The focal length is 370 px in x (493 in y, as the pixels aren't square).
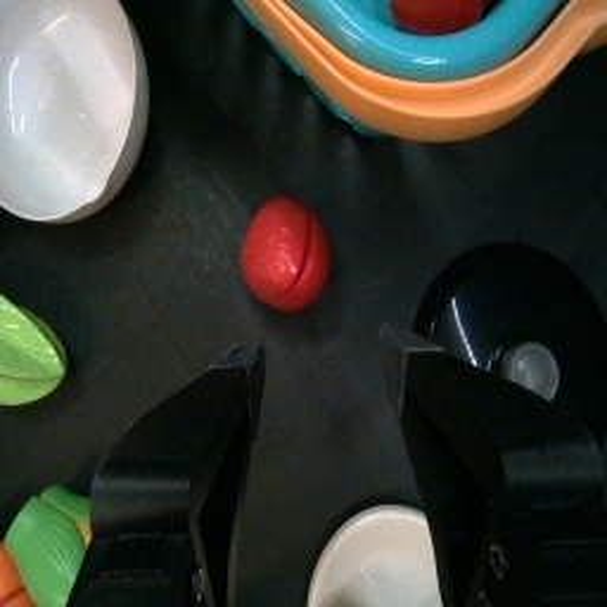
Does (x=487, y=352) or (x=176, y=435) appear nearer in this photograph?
(x=176, y=435)

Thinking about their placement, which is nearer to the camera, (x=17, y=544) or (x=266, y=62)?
(x=17, y=544)

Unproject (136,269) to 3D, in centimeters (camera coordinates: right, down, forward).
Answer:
(-11.2, -1.6, 24.5)

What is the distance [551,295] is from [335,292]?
5.16 inches

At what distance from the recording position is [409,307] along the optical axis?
0.23m

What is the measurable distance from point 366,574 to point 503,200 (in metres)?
0.19

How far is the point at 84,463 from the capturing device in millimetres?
236

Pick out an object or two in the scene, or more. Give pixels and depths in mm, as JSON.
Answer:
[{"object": "small red fruit", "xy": [285, 254], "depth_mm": 200}]

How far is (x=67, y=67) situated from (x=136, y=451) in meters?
0.25

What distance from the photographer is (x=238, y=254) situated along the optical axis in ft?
0.79

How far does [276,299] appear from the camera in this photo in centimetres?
20.9

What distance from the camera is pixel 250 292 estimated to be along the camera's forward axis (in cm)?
24.0

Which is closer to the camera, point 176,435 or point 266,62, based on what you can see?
point 176,435

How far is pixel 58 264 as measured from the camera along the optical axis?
248 millimetres

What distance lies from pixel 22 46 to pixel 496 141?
31.9cm

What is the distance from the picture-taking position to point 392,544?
218 millimetres

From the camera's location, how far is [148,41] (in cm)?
25.8

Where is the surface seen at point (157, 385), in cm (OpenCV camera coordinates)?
(-9.5, 4.0, 23.8)
